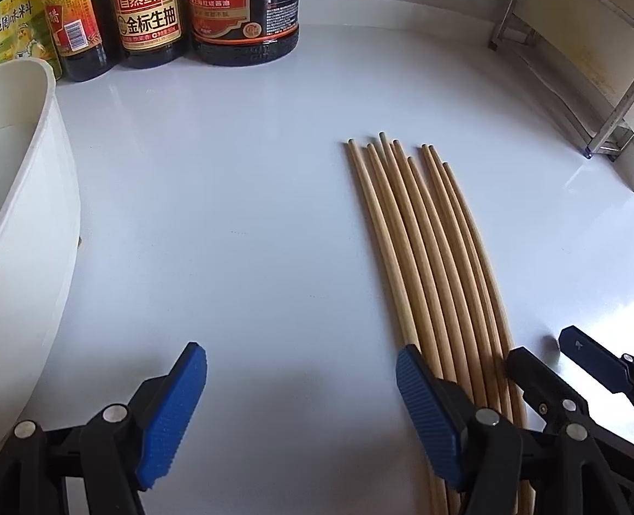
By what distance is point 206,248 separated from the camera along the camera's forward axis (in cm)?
16.9

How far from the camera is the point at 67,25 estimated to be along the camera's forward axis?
17.9 centimetres

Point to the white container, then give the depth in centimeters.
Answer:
(29, 235), 9.3 centimeters

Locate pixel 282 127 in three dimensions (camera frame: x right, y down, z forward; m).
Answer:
(-0.023, -0.090, 0.219)

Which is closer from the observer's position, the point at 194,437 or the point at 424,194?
the point at 194,437

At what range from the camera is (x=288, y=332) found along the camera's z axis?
153 millimetres

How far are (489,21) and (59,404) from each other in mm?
582

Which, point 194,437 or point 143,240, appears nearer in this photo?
point 194,437

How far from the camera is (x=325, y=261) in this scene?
0.173 metres

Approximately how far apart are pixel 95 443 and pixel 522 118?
38.8 cm

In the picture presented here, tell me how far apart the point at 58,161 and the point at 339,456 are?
0.611ft

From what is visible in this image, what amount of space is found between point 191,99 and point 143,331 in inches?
7.18

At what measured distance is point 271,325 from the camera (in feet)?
0.504

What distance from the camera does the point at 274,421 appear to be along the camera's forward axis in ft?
0.436

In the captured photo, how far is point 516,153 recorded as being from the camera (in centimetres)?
24.2

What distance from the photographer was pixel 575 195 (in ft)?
0.758

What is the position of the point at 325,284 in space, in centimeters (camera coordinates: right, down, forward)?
(0.4, 1.4, 16.7)

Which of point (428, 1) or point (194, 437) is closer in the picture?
point (194, 437)
